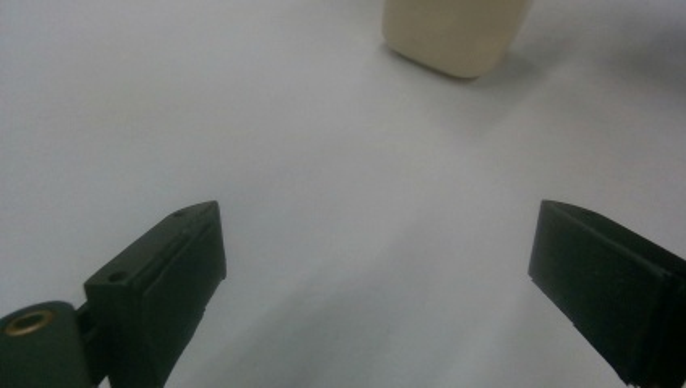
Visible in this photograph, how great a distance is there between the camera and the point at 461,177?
0.595ft

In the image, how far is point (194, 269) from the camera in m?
0.076

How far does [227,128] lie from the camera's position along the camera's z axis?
7.51 inches

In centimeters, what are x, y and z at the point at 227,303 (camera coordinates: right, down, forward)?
(-4.5, 4.2, 13.5)

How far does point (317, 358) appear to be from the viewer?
126 mm

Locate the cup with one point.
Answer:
[453, 37]

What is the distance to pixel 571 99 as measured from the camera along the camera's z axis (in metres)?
0.228

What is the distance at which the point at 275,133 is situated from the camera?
0.627 ft

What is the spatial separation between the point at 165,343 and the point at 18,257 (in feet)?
0.406

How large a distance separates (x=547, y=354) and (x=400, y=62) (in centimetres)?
19.0

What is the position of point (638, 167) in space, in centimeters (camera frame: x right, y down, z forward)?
(16.4, -1.5, 19.4)

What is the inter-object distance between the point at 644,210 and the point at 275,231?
18.2 cm

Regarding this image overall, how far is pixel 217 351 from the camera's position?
125 mm

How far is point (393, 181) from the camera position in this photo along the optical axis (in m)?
0.176

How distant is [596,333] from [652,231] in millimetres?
135

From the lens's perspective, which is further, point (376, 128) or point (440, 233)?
point (376, 128)

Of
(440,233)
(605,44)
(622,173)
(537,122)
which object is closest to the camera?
(440,233)

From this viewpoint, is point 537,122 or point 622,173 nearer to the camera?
point 622,173
